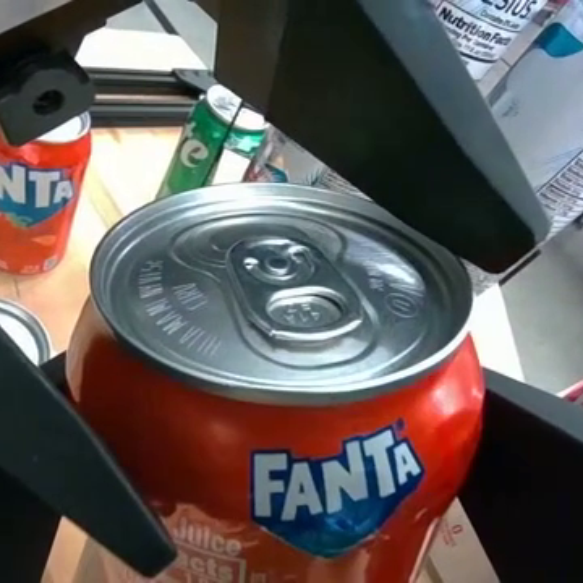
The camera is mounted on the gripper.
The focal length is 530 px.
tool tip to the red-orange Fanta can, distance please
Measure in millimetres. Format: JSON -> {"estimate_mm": 44}
